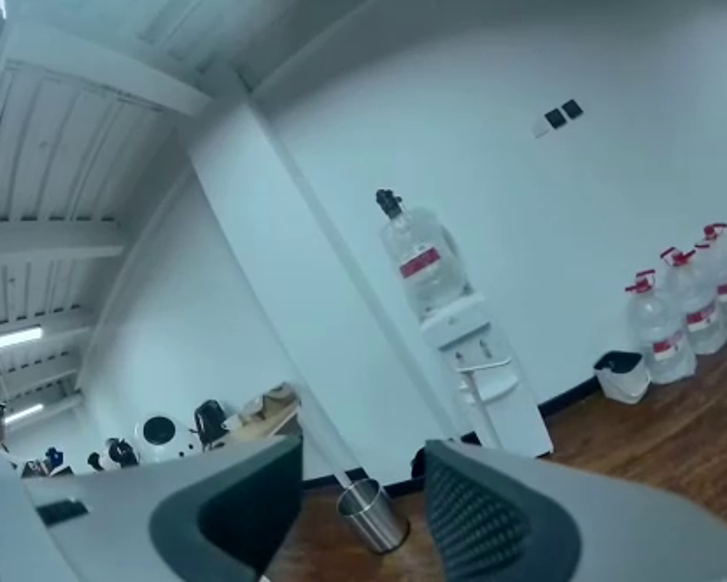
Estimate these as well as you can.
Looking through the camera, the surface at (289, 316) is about 1.35m away.
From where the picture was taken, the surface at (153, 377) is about 2.30m away.
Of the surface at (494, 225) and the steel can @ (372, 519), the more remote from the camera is the surface at (494, 225).
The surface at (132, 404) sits 2.60m from the camera.
